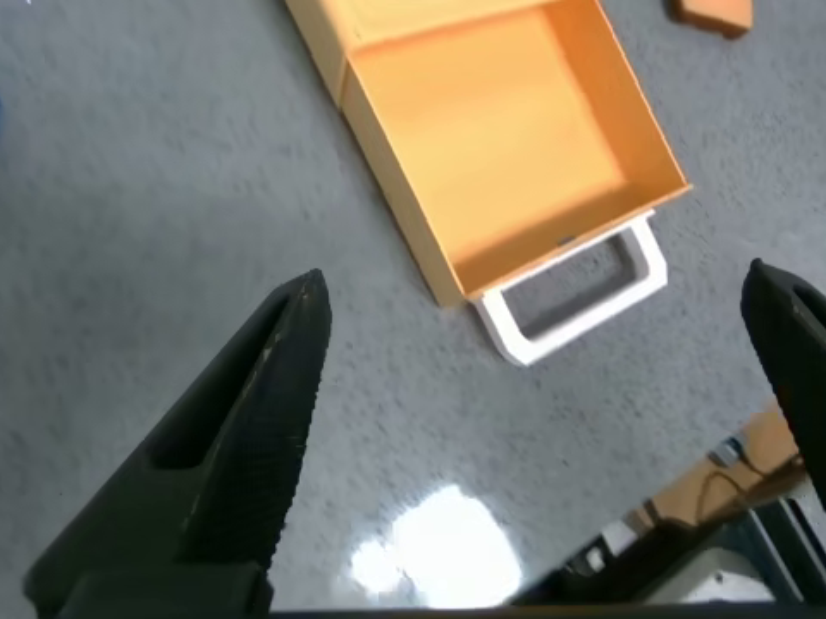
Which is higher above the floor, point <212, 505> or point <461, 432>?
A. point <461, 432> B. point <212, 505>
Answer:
B
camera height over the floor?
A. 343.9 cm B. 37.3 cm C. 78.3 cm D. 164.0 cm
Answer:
B
